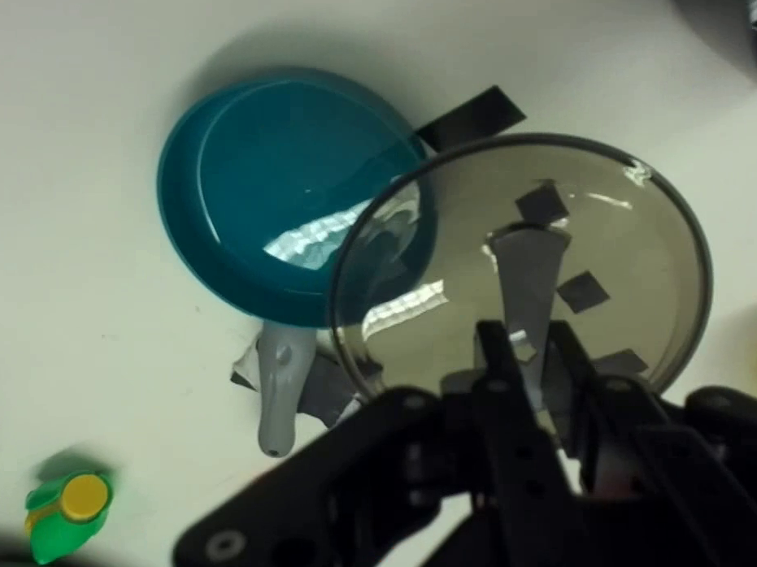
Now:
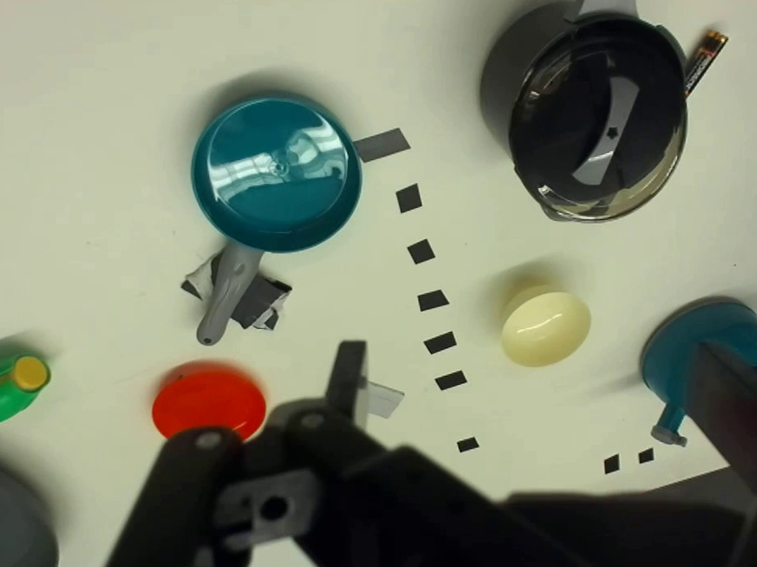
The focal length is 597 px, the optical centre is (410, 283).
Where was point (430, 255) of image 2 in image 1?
[600, 296]
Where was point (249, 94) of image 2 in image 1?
[229, 84]
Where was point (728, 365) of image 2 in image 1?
on the gripper
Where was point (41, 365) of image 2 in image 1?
[100, 483]
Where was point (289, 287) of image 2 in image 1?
[378, 366]
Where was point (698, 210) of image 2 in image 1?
out of view
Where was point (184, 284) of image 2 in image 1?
[233, 376]
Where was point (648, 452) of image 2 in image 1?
out of view
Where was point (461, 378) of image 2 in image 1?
hidden
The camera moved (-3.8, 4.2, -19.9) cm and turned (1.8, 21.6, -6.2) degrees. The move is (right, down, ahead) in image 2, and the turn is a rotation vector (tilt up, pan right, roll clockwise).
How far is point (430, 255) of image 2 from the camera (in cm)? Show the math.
Match in image 1: (600, 296)
Lens distortion: small
Without the rotation = (600, 296) rotated by (-1.8, -21.6, 6.2) degrees = (366, 322)
Shift in y = 322 - 255 = 67 px
Pixels from centre = 322 - 283 = 39 px
Depth = (focal length * move down - pixels from centre * move ahead) / shift = (597 * 4.2 - 39 * (-19.9)) / 67 = (2507.4 - (-776.1)) / 67 = 3283.5 / 67 = 49.0 cm
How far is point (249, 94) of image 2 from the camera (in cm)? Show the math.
Match in image 1: (229, 84)
Lens distortion: small
Without the rotation = (229, 84) rotated by (-1.8, -21.6, 6.2) degrees = (-30, 30)
Shift in x = -30 - 249 = -279 px
Pixels from centre = -30 - 410 = -440 px
Depth = (focal length * move right - pixels from centre * move ahead) / shift = (597 * (-3.8) - (-440) * (-19.9)) / (-279) = (-2268.6 - 8756) / (-279) = -11024.6 / (-279) = 39.5 cm
